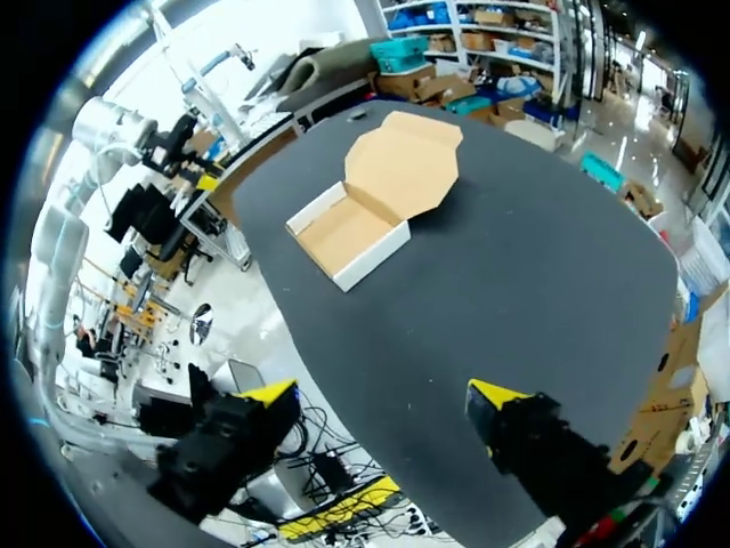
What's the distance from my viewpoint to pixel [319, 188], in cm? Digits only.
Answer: 53
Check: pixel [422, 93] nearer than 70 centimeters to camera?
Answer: No
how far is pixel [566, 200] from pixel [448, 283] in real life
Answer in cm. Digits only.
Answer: 31
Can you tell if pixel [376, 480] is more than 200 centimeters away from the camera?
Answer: No
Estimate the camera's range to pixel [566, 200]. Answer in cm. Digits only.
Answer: 34
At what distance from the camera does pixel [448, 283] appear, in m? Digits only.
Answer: 0.34
